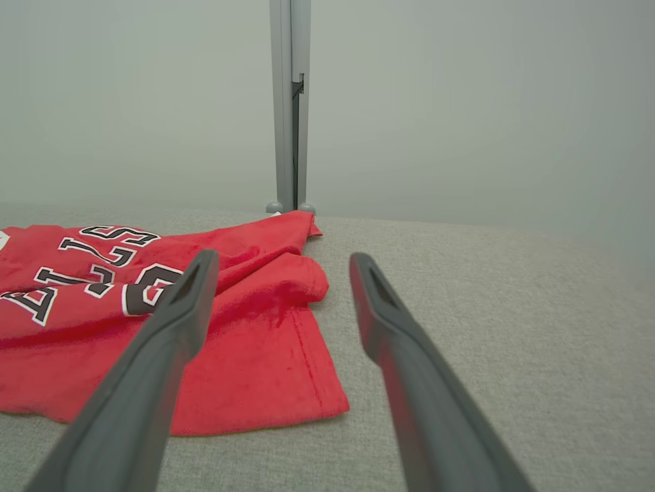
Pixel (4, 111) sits 63.3 cm from the camera.
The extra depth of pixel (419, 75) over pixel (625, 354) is 31.9 cm.
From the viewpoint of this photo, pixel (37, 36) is 55.3 cm away.
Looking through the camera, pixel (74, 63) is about 58.0 cm away.
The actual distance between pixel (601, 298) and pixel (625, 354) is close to 7.1 cm.
